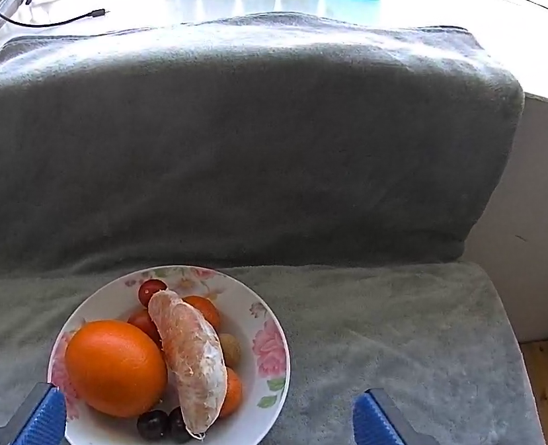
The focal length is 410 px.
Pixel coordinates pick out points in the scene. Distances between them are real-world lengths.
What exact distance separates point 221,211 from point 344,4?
1.151ft

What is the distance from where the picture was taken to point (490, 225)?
421 mm

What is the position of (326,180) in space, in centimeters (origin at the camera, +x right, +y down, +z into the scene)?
(4.6, -3.7, 34.9)

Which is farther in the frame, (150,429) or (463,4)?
(463,4)

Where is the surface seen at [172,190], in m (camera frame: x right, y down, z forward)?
(-0.087, -0.028, 0.344)

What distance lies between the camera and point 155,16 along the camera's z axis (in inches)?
17.02

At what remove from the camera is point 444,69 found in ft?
0.966

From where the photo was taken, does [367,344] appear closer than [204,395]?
No

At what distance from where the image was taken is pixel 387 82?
29.4 cm

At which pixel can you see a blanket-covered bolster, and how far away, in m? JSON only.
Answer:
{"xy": [172, 141], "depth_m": 0.315}

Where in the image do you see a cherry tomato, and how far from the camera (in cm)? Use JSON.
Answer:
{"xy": [152, 290], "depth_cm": 30.8}

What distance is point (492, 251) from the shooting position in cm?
44.8

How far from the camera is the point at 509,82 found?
0.982ft

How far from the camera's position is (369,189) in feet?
1.169

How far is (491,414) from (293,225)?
9.65 inches

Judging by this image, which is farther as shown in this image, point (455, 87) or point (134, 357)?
point (455, 87)

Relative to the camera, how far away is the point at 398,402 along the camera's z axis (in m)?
0.287

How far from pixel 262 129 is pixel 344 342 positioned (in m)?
0.184

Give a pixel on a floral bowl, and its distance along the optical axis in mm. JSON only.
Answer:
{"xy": [258, 432], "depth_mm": 240}

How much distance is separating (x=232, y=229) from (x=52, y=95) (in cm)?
19.6
